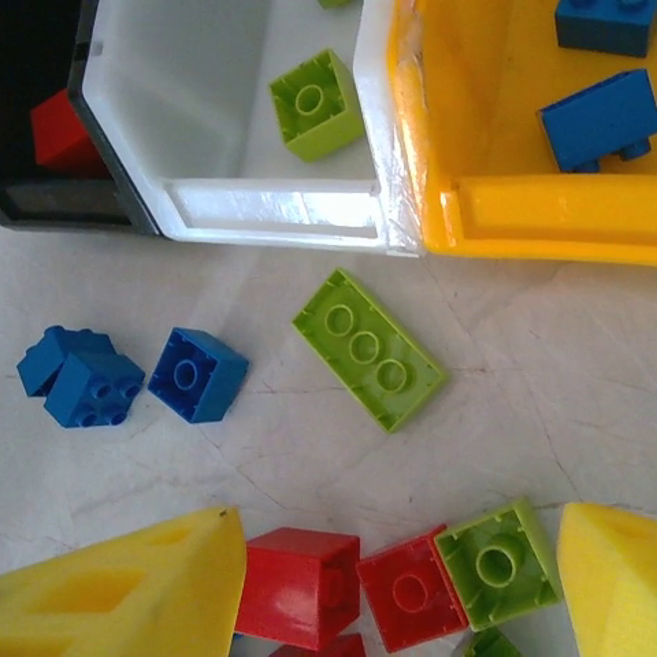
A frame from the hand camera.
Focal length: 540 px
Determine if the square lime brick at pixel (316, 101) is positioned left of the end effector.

yes

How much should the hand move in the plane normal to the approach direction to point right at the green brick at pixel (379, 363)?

left by 6 mm / down by 31 mm

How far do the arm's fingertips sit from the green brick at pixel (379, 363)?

117 mm

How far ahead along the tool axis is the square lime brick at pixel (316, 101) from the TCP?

177 mm

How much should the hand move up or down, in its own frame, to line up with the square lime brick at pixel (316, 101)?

up by 59 mm

